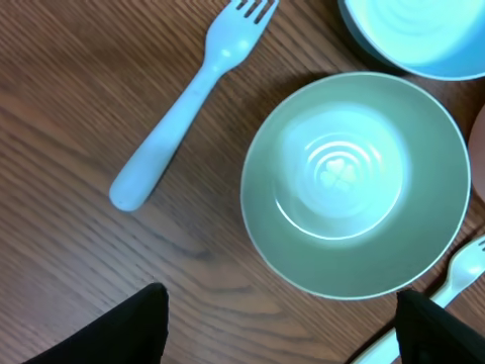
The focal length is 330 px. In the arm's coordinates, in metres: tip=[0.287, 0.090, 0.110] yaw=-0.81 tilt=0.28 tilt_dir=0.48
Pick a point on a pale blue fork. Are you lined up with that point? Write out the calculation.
Pale blue fork: pixel (187, 111)
Going straight down, the gripper lands at: (268, 208)
Error right in the image ≈ -0.047 m
Error up in the image ≈ 0.056 m
Image right, in the arm's axes = (cos(yaw), sin(yaw)) = (cos(-0.81), sin(-0.81)) = (0.689, -0.724)
Image up, in the arm's axes = (-sin(yaw), cos(yaw)) = (0.724, 0.689)
Move = error right × image right + error up × image up = -0.047 × (0.689, -0.724) + 0.056 × (0.724, 0.689) = (0.008, 0.073) m
Target = tip + move = (0.287, 0.090) + (0.008, 0.073) = (0.295, 0.163) m
Distance to move = √(0.008² + 0.073²) = 0.073 m
Lined up (within 0.02 m)? 0.073 ≥ 0.02, so no
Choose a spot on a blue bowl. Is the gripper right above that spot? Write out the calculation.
Blue bowl: pixel (456, 36)
Going straight down, the gripper lands at: (268, 208)
Error right in the image ≈ 0.114 m
Error up in the image ≈ 0.103 m
Image right, in the arm's axes = (cos(yaw), sin(yaw)) = (cos(-0.81), sin(-0.81)) = (0.689, -0.724)
Image up, in the arm's axes = (-sin(yaw), cos(yaw)) = (0.724, 0.689)
Move = error right × image right + error up × image up = 0.114 × (0.689, -0.724) + 0.103 × (0.724, 0.689) = (0.153, -0.012) m
Target = tip + move = (0.287, 0.090) + (0.153, -0.012) = (0.440, 0.078) m
Distance to move = √(0.153² + (-0.012)²) = 0.153 m
Lined up (within 0.02 m)? 0.153 ≥ 0.02, so no
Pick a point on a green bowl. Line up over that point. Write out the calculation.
Green bowl: pixel (357, 184)
Going straight down, the gripper lands at: (268, 208)
Error right in the image ≈ 0.058 m
Error up in the image ≈ 0.011 m
Image right, in the arm's axes = (cos(yaw), sin(yaw)) = (cos(-0.81), sin(-0.81)) = (0.689, -0.724)
Image up, in the arm's axes = (-sin(yaw), cos(yaw)) = (0.724, 0.689)
Move = error right × image right + error up × image up = 0.058 × (0.689, -0.724) + 0.011 × (0.724, 0.689) = (0.048, -0.034) m
Target = tip + move = (0.287, 0.090) + (0.048, -0.034) = (0.335, 0.056) m
Distance to move = √(0.048² + (-0.034)²) = 0.059 m
Lined up before moving (within 0.02 m)? 0.059 ≥ 0.02, so no
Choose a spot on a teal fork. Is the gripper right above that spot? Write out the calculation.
Teal fork: pixel (465, 273)
Going straight down, the gripper lands at: (268, 208)
Error right in the image ≈ 0.136 m
Error up in the image ≈ -0.051 m
Image right, in the arm's axes = (cos(yaw), sin(yaw)) = (cos(-0.81), sin(-0.81)) = (0.689, -0.724)
Image up, in the arm's axes = (-sin(yaw), cos(yaw)) = (0.724, 0.689)
Move = error right × image right + error up × image up = 0.136 × (0.689, -0.724) + (-0.051) × (0.724, 0.689) = (0.057, -0.134) m
Target = tip + move = (0.287, 0.090) + (0.057, -0.134) = (0.344, -0.044) m
Distance to move = √(0.057² + (-0.134)²) = 0.146 m
Lined up (within 0.02 m)? 0.146 ≥ 0.02, so no
